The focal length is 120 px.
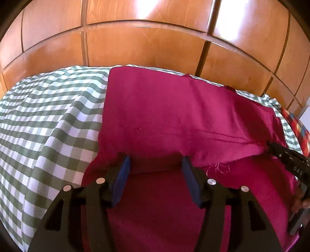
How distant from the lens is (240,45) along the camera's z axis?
24.8 cm

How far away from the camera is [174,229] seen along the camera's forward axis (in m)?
0.076

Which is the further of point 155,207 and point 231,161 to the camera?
point 231,161

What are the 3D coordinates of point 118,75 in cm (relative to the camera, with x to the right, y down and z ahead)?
(-5.7, -8.3, 16.5)

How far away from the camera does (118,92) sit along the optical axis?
150 millimetres

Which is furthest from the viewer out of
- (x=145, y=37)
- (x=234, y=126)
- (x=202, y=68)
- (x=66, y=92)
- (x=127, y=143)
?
(x=202, y=68)

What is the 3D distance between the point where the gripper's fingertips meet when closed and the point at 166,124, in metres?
0.043

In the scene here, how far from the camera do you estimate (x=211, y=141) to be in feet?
0.426

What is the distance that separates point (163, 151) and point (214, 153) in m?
0.060

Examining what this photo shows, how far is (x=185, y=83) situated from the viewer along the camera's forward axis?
173mm

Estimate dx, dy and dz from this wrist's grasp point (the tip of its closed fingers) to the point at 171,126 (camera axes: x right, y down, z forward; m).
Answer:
(0.018, -0.039, 0.003)

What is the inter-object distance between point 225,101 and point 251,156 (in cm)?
9.7

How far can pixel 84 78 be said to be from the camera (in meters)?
0.228

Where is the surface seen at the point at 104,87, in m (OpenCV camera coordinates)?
(-0.099, -0.082, 0.207)

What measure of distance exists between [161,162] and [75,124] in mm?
126

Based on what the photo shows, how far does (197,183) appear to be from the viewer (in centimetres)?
7.4

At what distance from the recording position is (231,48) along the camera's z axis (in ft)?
0.871

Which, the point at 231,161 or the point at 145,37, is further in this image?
the point at 145,37

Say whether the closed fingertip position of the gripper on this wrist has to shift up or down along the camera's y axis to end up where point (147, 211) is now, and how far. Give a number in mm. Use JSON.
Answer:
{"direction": "down", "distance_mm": 37}

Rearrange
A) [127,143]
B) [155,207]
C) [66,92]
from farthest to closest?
[66,92] > [127,143] > [155,207]

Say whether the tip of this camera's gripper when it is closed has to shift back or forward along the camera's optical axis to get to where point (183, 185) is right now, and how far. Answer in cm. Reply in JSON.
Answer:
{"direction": "back", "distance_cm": 2.6}

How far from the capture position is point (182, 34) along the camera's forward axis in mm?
257

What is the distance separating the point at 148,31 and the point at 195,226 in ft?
1.355

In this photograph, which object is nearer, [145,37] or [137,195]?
[137,195]

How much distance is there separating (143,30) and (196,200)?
1.258ft

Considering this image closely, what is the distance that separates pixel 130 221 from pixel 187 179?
6.3cm

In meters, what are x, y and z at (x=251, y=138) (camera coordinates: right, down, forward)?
(0.148, 0.014, 0.138)
